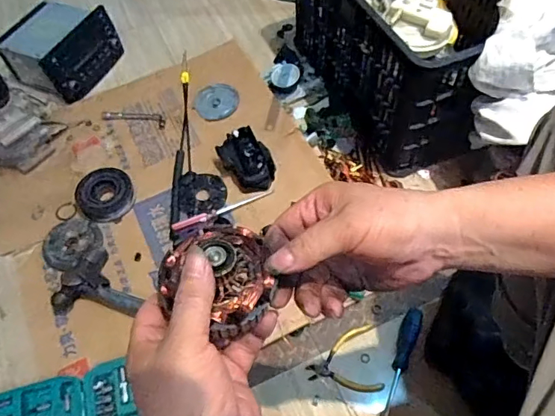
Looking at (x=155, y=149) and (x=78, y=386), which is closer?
(x=78, y=386)

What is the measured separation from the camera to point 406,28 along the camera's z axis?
78.4 centimetres

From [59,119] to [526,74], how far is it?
36.46 inches

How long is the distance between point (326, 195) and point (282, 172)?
60.1cm

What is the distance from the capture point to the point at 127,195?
92.2 centimetres

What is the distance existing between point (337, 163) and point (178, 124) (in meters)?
0.359

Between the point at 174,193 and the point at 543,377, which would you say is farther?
the point at 174,193

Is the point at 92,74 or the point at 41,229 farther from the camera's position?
the point at 92,74

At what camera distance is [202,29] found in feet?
4.058

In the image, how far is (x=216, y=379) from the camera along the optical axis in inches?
9.87

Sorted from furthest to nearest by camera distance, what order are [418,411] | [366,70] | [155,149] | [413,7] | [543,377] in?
[155,149] > [366,70] > [413,7] > [418,411] > [543,377]

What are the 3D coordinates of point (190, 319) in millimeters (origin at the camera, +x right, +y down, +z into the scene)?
(-49, 63, 264)

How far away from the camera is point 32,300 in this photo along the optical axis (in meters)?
0.834

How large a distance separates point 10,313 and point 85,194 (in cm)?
24.5

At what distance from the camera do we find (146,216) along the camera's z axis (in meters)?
0.911

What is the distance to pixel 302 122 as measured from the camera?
1.022 m

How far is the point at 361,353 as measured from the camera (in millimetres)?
745

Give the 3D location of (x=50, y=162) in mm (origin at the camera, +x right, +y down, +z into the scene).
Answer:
(-476, -96, 992)

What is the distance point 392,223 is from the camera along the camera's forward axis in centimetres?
29.3

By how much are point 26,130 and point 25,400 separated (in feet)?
1.661

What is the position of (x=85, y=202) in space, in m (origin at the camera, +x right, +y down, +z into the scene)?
(-0.366, -0.010, 0.901)

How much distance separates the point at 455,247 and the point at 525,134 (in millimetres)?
494

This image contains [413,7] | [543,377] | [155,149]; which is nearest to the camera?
[543,377]
